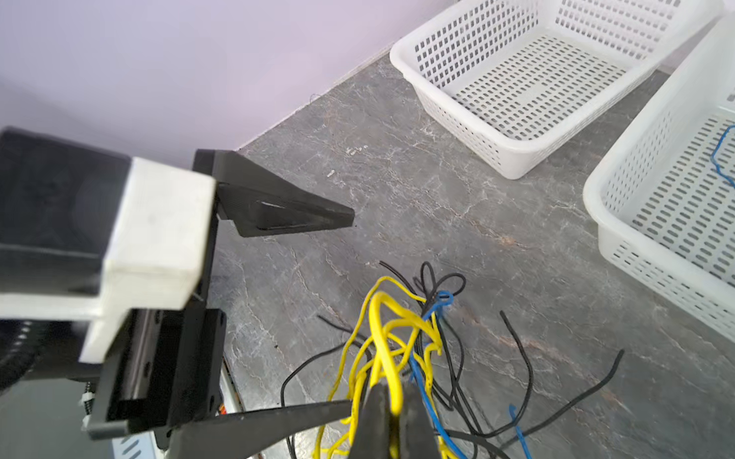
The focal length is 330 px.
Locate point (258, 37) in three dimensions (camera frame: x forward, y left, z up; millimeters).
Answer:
(557, 179, 301)

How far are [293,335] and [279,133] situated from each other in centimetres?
33.9

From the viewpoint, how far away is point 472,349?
34.8 cm

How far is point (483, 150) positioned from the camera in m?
0.415

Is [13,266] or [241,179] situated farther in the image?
[241,179]

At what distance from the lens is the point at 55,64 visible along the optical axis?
453 millimetres

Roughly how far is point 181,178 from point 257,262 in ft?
1.274

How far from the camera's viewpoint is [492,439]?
1.009ft

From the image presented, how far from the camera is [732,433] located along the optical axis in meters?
0.264

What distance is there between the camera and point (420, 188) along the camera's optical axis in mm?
461

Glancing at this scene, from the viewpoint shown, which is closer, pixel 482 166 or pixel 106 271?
pixel 106 271

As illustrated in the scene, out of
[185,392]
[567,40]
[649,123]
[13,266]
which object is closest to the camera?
[13,266]

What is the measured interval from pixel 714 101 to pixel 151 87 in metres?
0.789

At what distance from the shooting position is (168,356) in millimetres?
163

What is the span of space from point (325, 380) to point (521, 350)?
0.681ft

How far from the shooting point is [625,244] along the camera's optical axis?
0.289 meters

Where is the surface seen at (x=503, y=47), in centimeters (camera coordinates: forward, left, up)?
(53.6, -23.2, 28.9)

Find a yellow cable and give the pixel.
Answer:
(380, 333)
